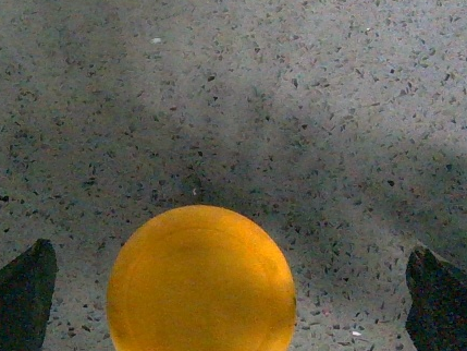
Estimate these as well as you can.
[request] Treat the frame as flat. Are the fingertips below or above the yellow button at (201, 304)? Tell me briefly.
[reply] The fingertips appear above the yellow button at (201, 304) in the frame.
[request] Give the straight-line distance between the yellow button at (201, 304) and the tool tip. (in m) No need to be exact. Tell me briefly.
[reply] Right now, the yellow button at (201, 304) is 0.02 metres from the gripper tips.
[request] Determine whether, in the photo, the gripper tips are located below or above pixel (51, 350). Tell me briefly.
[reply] The gripper tips appear above pixel (51, 350) in the photo.
